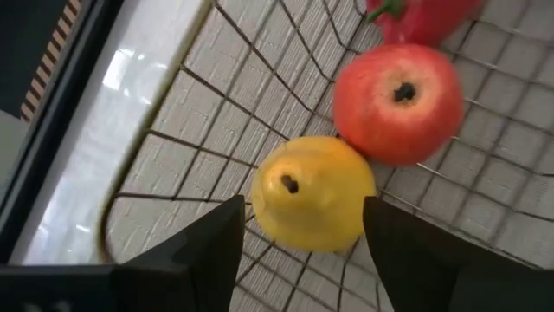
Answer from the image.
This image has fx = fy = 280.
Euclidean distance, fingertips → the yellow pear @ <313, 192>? The gap from the gripper tips to the yellow pear @ <313, 192> is around 2.3 cm.
